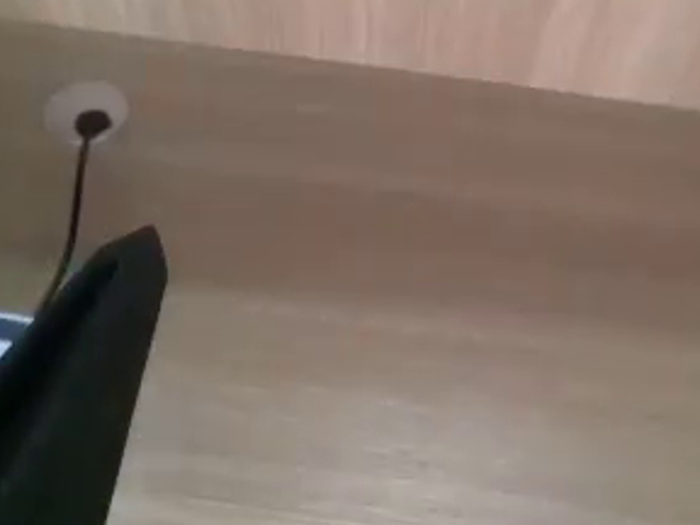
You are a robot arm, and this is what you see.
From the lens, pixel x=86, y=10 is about 24.0 inches away.
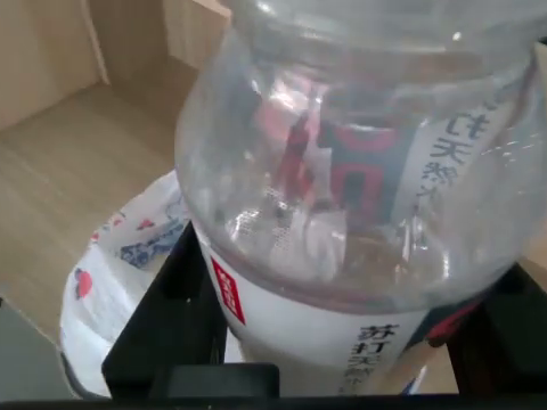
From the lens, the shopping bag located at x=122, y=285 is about 14.4 inches away.
